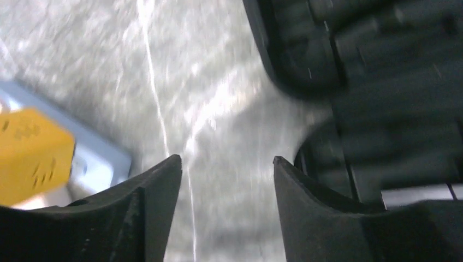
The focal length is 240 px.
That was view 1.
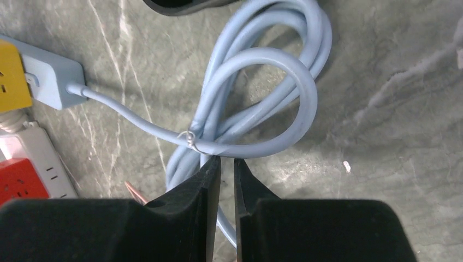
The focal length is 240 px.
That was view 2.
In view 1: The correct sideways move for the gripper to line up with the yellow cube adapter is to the left.
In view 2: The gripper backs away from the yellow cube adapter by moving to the right.
